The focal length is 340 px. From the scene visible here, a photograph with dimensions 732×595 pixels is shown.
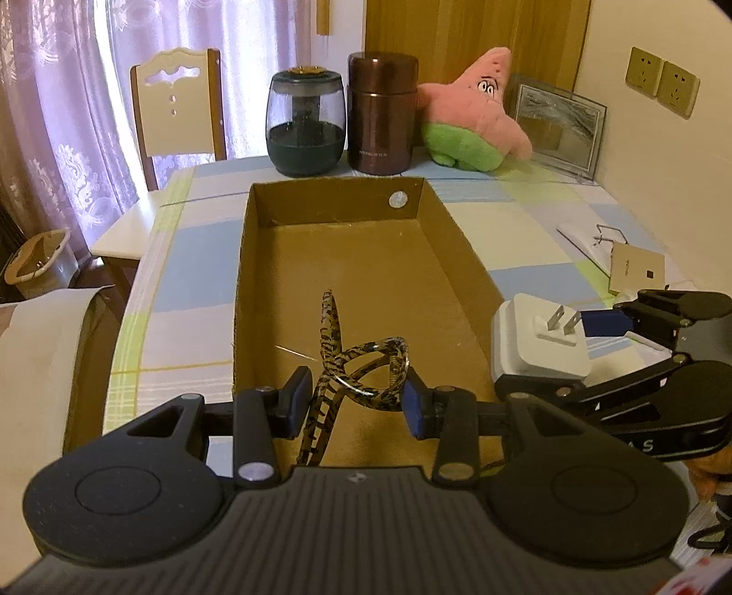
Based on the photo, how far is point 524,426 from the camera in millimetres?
75

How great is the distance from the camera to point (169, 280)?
1.139ft

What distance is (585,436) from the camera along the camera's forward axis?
0.062 meters

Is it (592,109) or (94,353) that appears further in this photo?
(94,353)

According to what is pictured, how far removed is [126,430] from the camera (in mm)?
66

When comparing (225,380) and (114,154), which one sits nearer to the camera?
(225,380)

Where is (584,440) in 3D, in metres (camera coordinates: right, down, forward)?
(0.053, 0.035, 0.061)

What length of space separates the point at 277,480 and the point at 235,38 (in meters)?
1.460

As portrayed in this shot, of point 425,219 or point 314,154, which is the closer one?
point 425,219

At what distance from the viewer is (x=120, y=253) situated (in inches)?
34.21

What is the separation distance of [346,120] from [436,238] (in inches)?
10.49

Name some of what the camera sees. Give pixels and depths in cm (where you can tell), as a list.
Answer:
- brown steel flask (382, 115): 46.3 cm
- open cardboard box (256, 275)
- dark glass humidifier (305, 124)
- pink star plush (476, 115): 46.7 cm
- small card stand (636, 270): 34.8 cm
- adapter (535, 343): 17.4 cm

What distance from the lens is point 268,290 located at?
1.111 feet

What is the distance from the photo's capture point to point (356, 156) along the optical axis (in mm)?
524

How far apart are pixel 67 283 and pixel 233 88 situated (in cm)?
119.6

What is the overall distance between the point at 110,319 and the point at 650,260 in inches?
45.91

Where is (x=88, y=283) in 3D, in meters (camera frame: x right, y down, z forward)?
(-1.341, -0.038, 1.327)

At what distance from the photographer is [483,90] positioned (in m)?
0.482
